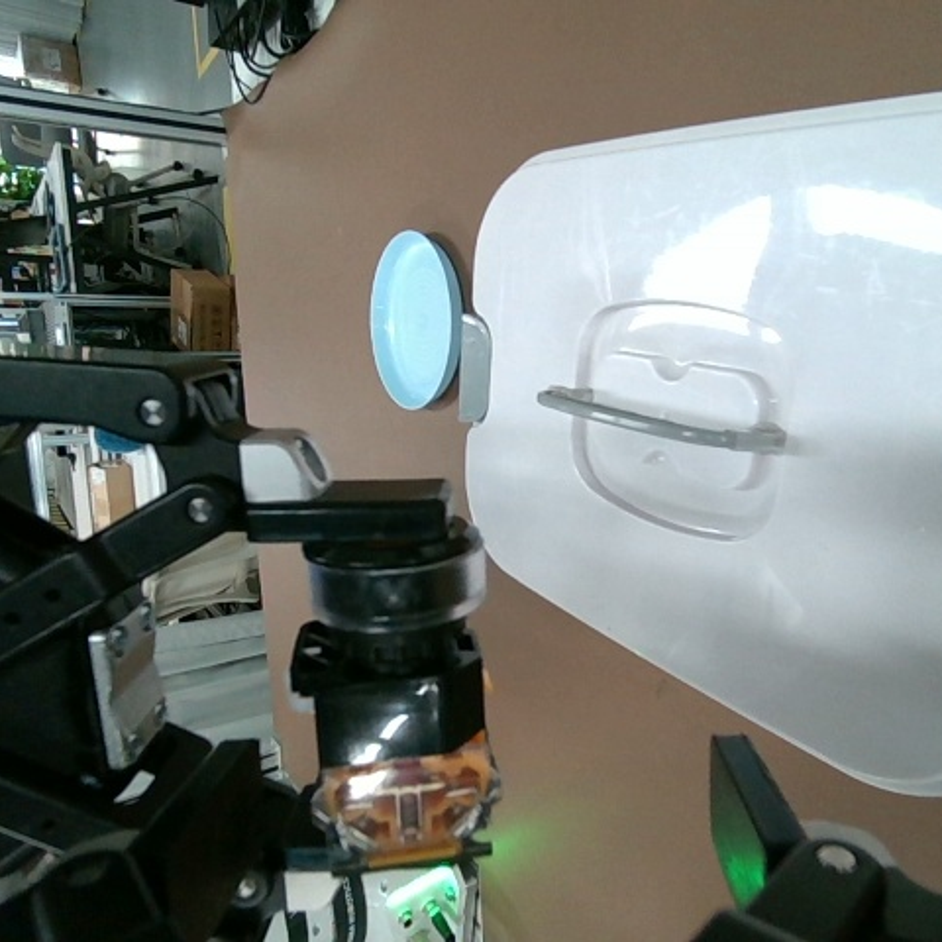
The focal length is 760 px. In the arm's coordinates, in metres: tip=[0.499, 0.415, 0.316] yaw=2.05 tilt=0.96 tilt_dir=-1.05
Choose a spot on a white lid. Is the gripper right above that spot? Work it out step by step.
White lid: pixel (874, 279)
Spot straight below the gripper: (895, 603)
Offset right in the picture ~ -0.014 m
Offset up in the picture ~ 0.109 m
Picture right, in the arm's axes = (cos(yaw), sin(yaw)) = (cos(2.05), sin(2.05)) = (-0.461, 0.887)
Picture up, in the arm's axes = (-sin(yaw), cos(yaw)) = (-0.887, -0.461)
Move = offset right * picture right + offset up * picture up = -0.014 * (-0.461, 0.887) + 0.109 * (-0.887, -0.461) = (-0.090, -0.063) m
Target = tip + move = (0.499, 0.415) + (-0.090, -0.063) = (0.409, 0.352) m
Length of the move = sqrt((-0.090)**2 + (-0.063)**2) = 0.110 m
Lined up (within 0.02 m)? 0.110 >= 0.02, so no
